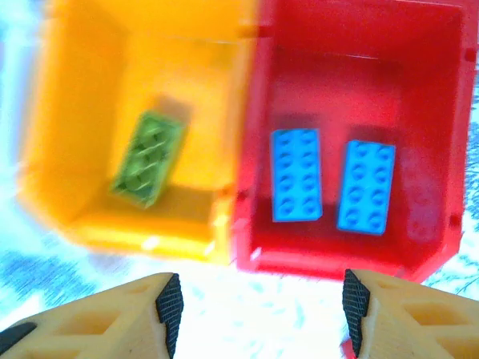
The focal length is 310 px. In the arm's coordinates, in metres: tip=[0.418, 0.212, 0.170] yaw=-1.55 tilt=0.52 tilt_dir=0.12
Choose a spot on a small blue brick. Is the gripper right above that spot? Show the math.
Small blue brick: pixel (294, 147)
Going straight down, the gripper lands at: (270, 230)
Error right in the picture ≈ 0.018 m
Error up in the picture ≈ 0.059 m
Picture right, in the arm's axes = (cos(yaw), sin(yaw)) = (cos(-1.55), sin(-1.55)) = (0.021, -1.000)
Picture up, in the arm's axes = (-sin(yaw), cos(yaw)) = (1.000, 0.021)
Move = error right × picture right + error up × picture up = 0.018 × (0.021, -1.000) + 0.059 × (1.000, 0.021) = (0.059, -0.017) m
Target = tip + move = (0.418, 0.212) + (0.059, -0.017) = (0.477, 0.195) m
Length of the move = √(0.059² + (-0.017)²) = 0.061 m
Lined up (within 0.02 m)? 0.061 ≥ 0.02, so no
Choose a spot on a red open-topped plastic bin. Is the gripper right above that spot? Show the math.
Red open-topped plastic bin: pixel (360, 60)
Going straight down, the gripper lands at: (270, 230)
Error right in the picture ≈ 0.073 m
Error up in the picture ≈ 0.128 m
Picture right, in the arm's axes = (cos(yaw), sin(yaw)) = (cos(-1.55), sin(-1.55)) = (0.021, -1.000)
Picture up, in the arm's axes = (-sin(yaw), cos(yaw)) = (1.000, 0.021)
Move = error right × picture right + error up × picture up = 0.073 × (0.021, -1.000) + 0.128 × (1.000, 0.021) = (0.130, -0.070) m
Target = tip + move = (0.418, 0.212) + (0.130, -0.070) = (0.548, 0.142) m
Length of the move = √(0.130² + (-0.070)²) = 0.148 m
Lined up (within 0.02 m)? 0.148 ≥ 0.02, so no
